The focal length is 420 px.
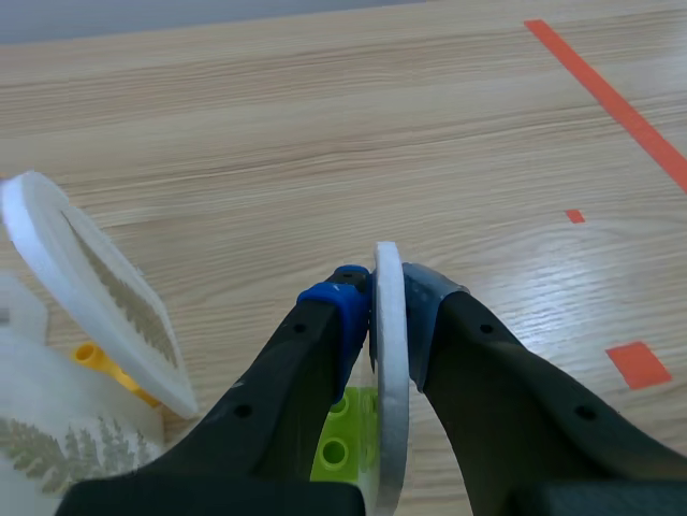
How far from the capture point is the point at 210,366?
0.608ft

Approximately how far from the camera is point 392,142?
0.272 metres

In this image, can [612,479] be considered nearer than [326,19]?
Yes

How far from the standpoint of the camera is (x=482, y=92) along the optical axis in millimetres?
301

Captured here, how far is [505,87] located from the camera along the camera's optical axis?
0.998 ft

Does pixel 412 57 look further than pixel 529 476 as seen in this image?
Yes

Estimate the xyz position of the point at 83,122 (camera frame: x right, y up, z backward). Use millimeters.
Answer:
(-187, 103, -297)

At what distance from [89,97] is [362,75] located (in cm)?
20.7

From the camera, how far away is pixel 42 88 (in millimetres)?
326

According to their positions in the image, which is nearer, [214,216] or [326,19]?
[214,216]

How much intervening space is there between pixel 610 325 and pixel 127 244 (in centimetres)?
24.5

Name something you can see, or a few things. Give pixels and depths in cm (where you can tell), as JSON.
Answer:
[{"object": "thin white plate", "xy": [388, 366], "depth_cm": 11.0}, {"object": "green brick", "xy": [341, 443], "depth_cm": 16.7}, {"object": "yellow brick", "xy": [102, 363]}, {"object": "fern leaf", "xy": [54, 452]}]

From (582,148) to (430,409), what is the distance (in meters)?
0.197

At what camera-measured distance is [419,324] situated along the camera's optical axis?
13.3 cm

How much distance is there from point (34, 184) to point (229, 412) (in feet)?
0.273

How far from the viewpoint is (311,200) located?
0.243 metres

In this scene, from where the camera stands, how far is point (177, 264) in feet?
0.717

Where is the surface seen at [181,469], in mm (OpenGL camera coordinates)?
(-27, -33, -68)
